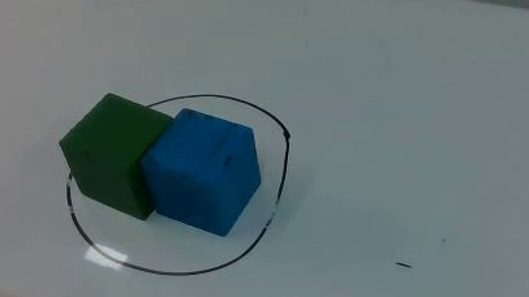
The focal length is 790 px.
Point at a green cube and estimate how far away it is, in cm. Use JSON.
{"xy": [104, 149], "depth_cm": 47.4}
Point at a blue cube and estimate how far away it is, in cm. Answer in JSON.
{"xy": [202, 177], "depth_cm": 45.6}
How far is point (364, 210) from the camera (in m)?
0.502
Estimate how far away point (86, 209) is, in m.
0.514
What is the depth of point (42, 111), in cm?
57.5
